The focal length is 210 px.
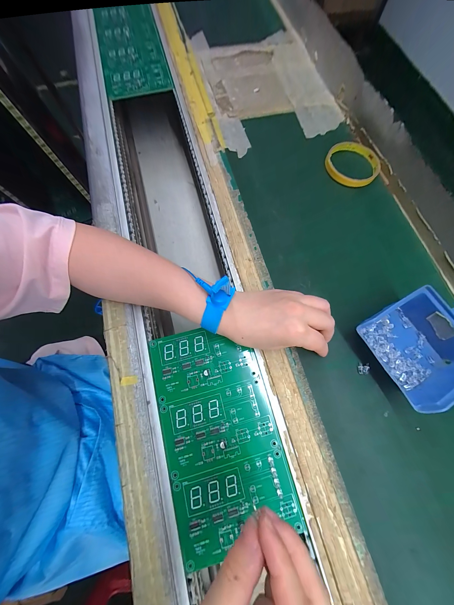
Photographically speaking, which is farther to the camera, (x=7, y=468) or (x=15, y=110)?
(x=15, y=110)

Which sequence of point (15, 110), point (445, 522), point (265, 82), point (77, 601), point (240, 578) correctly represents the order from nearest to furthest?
1. point (240, 578)
2. point (445, 522)
3. point (265, 82)
4. point (15, 110)
5. point (77, 601)

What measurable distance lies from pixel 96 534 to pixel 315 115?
737mm

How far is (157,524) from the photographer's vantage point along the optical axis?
0.675 feet

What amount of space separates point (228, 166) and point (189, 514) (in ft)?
1.502

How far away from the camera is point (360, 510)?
0.215 m

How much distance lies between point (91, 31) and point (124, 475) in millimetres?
1078

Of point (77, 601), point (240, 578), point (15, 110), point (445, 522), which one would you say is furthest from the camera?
point (77, 601)

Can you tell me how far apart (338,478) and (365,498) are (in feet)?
0.116

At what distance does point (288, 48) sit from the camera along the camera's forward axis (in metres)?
0.396

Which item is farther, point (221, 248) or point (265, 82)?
point (265, 82)

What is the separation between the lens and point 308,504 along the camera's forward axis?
21.4cm

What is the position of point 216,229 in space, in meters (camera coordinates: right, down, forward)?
(-0.015, -0.110, 0.315)

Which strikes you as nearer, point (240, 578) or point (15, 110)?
point (240, 578)

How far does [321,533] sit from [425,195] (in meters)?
0.421

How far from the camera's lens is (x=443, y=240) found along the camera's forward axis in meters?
0.276

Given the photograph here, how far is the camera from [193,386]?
0.824 feet

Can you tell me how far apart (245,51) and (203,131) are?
19.4cm

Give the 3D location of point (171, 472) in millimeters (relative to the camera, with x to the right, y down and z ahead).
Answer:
(-61, 185, 227)

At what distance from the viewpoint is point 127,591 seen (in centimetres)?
62.8

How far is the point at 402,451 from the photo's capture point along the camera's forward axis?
225 millimetres

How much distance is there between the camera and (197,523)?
21.5 centimetres

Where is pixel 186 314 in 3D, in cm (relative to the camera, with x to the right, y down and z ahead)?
(-4.5, 1.3, 23.4)
